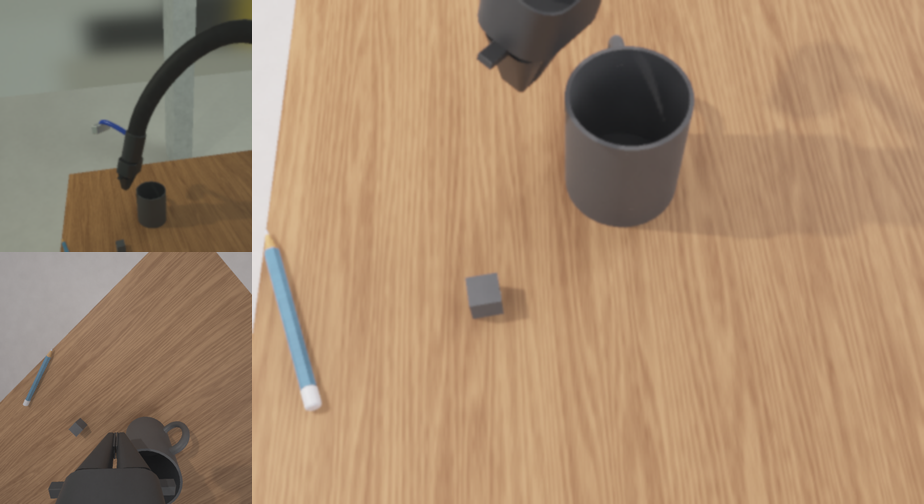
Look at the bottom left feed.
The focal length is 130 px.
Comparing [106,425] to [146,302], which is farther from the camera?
[106,425]

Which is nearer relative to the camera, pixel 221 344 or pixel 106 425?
pixel 221 344

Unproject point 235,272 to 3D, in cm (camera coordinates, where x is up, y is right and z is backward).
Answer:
(73.9, 76.8, -92.0)

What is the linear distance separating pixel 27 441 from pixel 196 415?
37.2 centimetres

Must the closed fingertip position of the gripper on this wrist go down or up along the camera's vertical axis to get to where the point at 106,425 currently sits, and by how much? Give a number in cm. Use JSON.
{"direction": "down", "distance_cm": 2.8}

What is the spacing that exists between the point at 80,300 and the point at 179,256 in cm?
107.3

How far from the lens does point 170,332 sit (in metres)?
0.238

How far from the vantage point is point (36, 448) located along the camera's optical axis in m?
0.303

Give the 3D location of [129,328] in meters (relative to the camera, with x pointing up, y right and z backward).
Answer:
(0.093, 0.006, -0.247)

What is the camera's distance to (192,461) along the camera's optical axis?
0.258 meters

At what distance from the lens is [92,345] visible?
260 mm

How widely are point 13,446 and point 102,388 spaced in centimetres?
26.2

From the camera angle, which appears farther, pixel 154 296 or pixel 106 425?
pixel 106 425

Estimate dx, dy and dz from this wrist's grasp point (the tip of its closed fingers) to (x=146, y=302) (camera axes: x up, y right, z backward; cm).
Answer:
(20.7, 4.9, -8.4)

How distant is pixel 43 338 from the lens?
3.824 ft

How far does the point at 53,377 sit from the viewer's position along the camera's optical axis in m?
0.279

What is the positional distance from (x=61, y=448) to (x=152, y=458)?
0.202 meters

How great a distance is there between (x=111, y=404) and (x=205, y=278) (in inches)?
11.05

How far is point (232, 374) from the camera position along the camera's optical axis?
23.2 cm

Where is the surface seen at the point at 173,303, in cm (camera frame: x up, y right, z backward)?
(13.1, 8.3, -23.2)

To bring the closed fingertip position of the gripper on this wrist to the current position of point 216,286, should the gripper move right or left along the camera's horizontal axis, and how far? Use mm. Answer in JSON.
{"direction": "right", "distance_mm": 163}

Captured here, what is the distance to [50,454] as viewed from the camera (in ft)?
0.984

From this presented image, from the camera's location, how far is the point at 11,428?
0.306 meters

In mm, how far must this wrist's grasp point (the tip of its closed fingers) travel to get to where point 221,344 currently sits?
232

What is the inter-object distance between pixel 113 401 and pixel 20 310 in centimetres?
143.6
